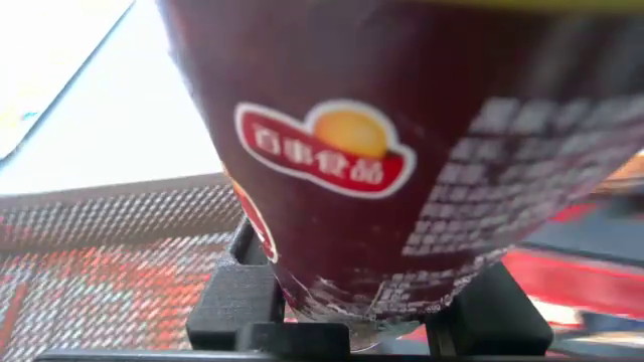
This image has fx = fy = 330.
camera to the surface at (195, 293) distance pls
Roughly is fine. Spell it out.
=> Thirty-four centimetres.
What depth would a depth sensor at the camera report for the surface at (61, 324)? Roughly is fine. Spell it out.
=> Thirty-three centimetres.
What's the distance from my viewpoint to the surface at (201, 275)? Roughly is fine. Spell it out.
=> Thirty-five centimetres.
How far is the surface at (234, 216) from me, looking through this camera? Roughly is fine. Spell it out.
=> Thirty-six centimetres.
